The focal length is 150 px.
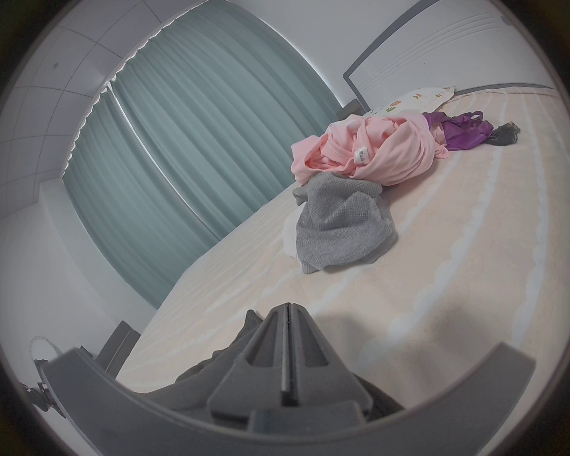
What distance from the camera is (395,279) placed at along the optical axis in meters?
0.12

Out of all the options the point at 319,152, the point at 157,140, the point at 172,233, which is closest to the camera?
the point at 319,152

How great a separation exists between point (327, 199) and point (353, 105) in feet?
4.50

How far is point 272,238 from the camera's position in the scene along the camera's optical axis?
1.334 ft

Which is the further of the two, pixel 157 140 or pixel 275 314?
pixel 157 140

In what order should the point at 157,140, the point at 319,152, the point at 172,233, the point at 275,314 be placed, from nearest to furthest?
the point at 275,314
the point at 319,152
the point at 157,140
the point at 172,233

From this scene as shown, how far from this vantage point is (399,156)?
0.15m

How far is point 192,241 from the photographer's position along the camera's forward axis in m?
1.41

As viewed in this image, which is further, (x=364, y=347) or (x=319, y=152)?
(x=319, y=152)

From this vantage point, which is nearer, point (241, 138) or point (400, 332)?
point (400, 332)

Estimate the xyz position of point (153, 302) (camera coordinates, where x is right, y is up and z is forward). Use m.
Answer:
(-1.848, -1.051, 1.624)

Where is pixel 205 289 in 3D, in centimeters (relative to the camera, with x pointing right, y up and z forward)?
(-24.4, -19.0, 42.4)

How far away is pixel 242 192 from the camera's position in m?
1.31

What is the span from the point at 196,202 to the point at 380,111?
1.48 metres

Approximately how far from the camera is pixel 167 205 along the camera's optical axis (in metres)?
1.27

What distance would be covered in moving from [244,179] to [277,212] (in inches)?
31.78

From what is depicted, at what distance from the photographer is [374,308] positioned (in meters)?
0.11

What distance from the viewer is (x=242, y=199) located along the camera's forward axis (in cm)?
132.6

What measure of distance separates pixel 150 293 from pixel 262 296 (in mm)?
2359

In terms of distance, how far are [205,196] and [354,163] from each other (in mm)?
1380

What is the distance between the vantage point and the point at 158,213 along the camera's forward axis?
50.64 inches

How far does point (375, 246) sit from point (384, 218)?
1.50 inches

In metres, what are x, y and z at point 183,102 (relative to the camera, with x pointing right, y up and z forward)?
(-0.887, 1.103, 0.957)
